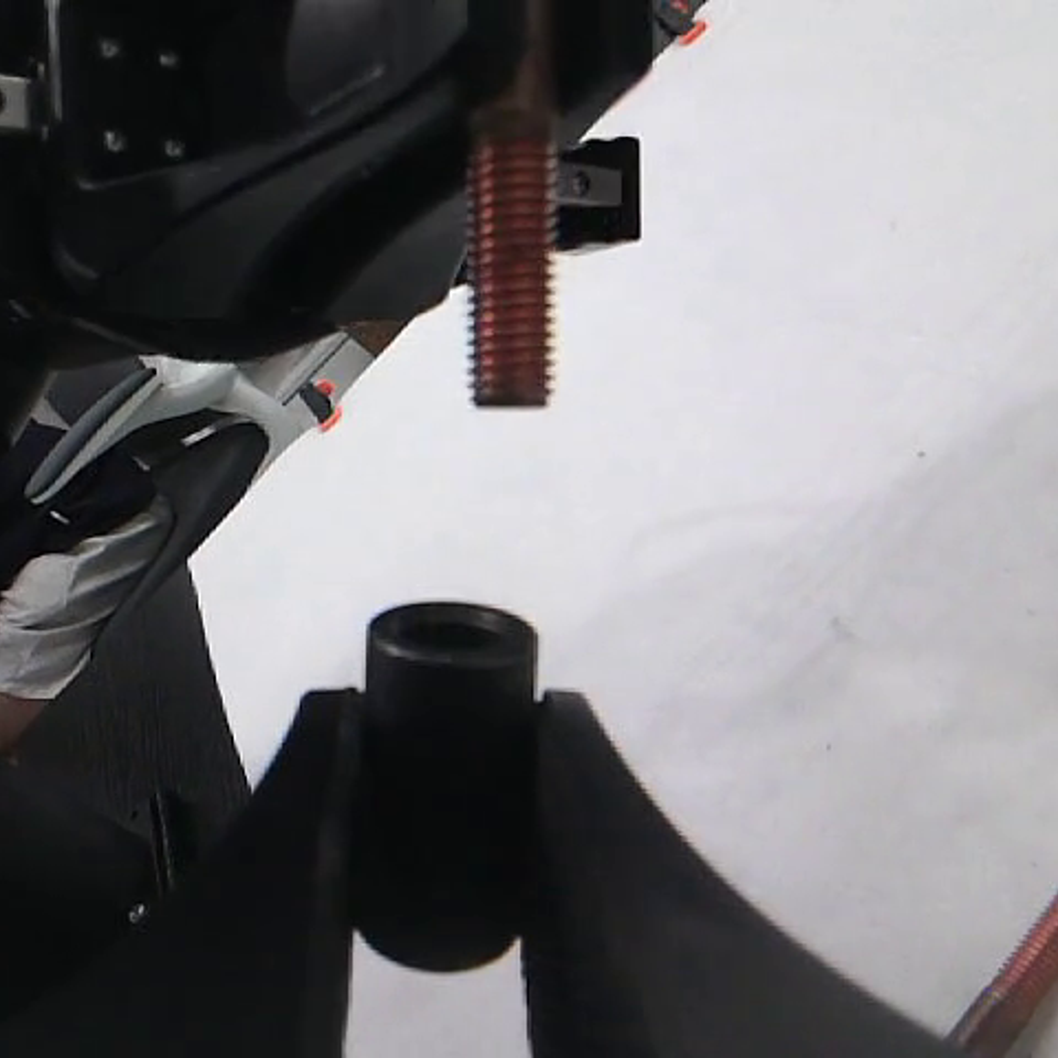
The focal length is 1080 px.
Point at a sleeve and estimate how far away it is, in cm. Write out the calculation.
Position in the image: (450, 772)
Endpoints: (439, 971), (449, 603)
Apparent size = sqrt((449 - 439)^2 + (971 - 603)^2) = 368 px
Real size ≈ 3.9 cm
Depth = focal length * real size / apparent size = 1080 * 3.9 / 368 = 11.4 cm
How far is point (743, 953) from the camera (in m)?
0.075
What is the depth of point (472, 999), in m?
0.316
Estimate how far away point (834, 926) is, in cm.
25.7
